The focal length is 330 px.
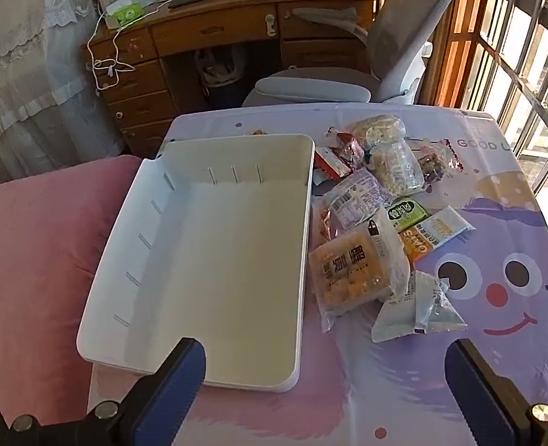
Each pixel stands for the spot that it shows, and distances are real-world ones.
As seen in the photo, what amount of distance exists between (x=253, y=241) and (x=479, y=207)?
335 mm

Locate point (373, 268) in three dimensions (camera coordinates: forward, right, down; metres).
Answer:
(0.322, 0.100, 0.046)

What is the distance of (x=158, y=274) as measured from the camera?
438 mm

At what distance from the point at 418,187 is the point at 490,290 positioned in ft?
0.577

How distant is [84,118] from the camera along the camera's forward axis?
53.09 inches

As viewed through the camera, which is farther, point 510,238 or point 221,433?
point 510,238

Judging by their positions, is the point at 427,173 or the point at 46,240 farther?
the point at 46,240

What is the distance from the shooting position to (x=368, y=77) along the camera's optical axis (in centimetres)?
101.4

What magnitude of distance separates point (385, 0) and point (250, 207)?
839mm

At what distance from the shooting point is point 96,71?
1173 mm

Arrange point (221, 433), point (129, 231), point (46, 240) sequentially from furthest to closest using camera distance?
1. point (46, 240)
2. point (129, 231)
3. point (221, 433)

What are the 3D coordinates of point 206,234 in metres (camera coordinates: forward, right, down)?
(0.465, -0.096, 0.015)

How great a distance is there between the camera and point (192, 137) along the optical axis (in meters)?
0.612

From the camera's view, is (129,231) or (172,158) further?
(172,158)

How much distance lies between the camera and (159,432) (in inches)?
2.99

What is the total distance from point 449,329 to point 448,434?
0.408 ft

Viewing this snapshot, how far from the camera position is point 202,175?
51.0 centimetres

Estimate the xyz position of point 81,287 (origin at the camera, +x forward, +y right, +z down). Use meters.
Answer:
(0.629, -0.425, 0.128)

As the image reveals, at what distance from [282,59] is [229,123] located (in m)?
0.708

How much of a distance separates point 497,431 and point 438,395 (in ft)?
0.953

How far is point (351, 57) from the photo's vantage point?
44.33 inches

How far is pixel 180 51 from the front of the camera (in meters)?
1.156

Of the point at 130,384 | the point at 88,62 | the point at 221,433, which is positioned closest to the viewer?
the point at 221,433
